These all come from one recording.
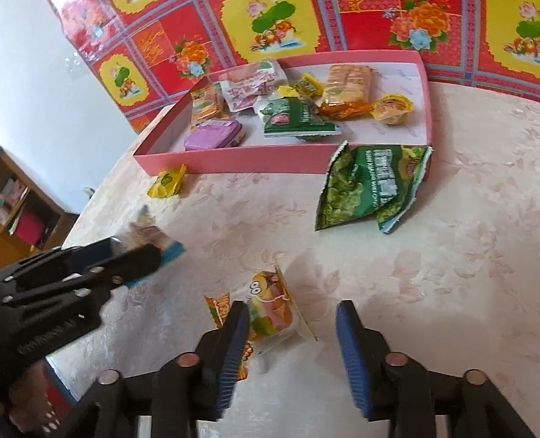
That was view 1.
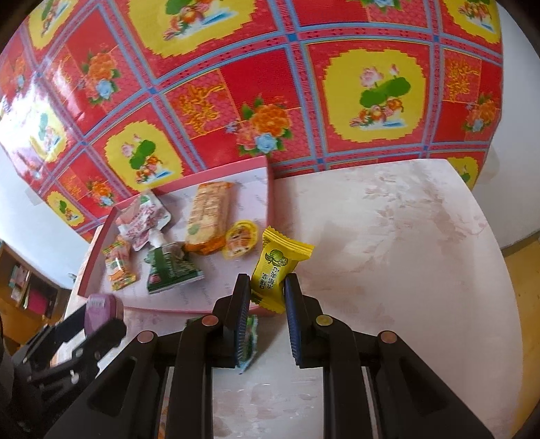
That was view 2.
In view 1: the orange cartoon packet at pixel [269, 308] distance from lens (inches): 5
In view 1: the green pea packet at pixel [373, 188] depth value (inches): 5
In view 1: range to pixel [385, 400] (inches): 2
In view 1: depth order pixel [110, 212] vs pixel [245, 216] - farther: pixel [110, 212]
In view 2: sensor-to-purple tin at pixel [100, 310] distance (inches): 5
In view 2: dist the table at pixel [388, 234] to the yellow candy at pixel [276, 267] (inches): 4
